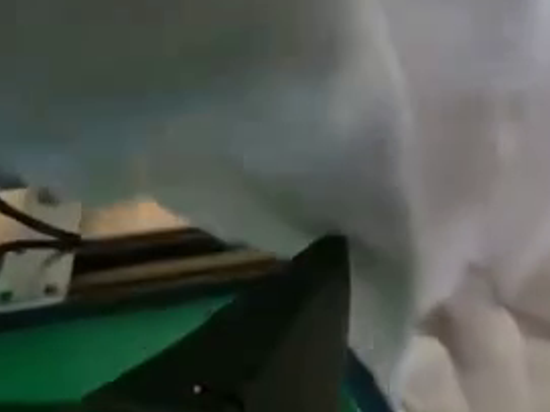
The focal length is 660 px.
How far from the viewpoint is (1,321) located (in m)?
0.546

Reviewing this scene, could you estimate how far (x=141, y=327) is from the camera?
1.759ft

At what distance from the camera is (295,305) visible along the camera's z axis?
79 mm

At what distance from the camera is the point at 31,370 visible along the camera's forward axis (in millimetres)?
511

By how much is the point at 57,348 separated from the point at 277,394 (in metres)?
0.491

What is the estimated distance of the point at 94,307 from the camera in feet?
1.797

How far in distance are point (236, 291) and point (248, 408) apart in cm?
49.3

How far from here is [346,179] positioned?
0.082 meters

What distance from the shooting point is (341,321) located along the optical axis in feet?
0.312

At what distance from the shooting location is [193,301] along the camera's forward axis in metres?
0.552

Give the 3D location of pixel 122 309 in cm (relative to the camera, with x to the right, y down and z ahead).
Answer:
(-11.5, 8.0, 55.2)

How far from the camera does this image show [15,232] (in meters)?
0.581

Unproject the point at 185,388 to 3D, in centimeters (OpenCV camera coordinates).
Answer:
(-0.8, 1.7, 6.4)

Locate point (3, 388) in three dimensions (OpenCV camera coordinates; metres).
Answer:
(-0.180, 0.123, 0.499)
